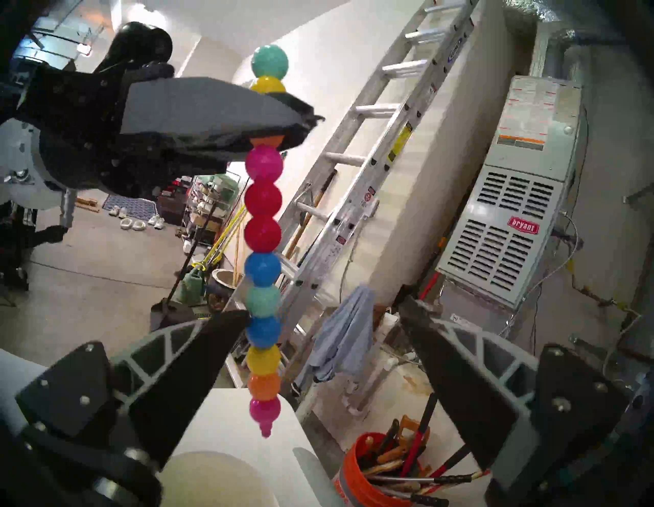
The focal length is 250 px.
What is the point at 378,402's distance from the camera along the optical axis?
1091 mm

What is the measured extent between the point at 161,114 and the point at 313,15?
144.98 inches

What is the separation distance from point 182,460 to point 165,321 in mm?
1505

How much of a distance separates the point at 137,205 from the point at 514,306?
4575mm

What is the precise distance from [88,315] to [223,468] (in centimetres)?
166.1

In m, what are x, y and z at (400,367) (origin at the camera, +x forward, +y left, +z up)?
(1.077, -0.350, -0.541)

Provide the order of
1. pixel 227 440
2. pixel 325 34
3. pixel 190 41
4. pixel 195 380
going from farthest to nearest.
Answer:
pixel 190 41 > pixel 325 34 > pixel 227 440 > pixel 195 380

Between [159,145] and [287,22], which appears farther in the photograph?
[287,22]

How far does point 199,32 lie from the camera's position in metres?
3.74

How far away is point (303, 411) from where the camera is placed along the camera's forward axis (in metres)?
1.07

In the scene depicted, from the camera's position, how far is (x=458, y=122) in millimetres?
1276

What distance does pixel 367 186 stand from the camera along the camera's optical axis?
1.06 meters

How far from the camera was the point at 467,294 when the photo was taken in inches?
43.30

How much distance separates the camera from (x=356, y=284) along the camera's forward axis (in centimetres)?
133.5

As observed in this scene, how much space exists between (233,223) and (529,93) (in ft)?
7.46

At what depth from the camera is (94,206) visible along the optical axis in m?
2.77

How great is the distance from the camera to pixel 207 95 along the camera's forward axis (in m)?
0.09

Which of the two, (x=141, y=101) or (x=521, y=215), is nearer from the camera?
(x=141, y=101)

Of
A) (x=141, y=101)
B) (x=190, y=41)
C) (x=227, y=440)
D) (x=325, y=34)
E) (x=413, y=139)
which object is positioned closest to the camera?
(x=141, y=101)

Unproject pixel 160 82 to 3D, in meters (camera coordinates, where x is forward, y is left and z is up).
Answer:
(0.095, 0.072, 0.073)

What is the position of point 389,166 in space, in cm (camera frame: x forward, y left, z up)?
(109.0, -29.5, 36.3)

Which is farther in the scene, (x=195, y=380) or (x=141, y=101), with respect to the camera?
(x=141, y=101)

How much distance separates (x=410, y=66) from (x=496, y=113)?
82.6cm
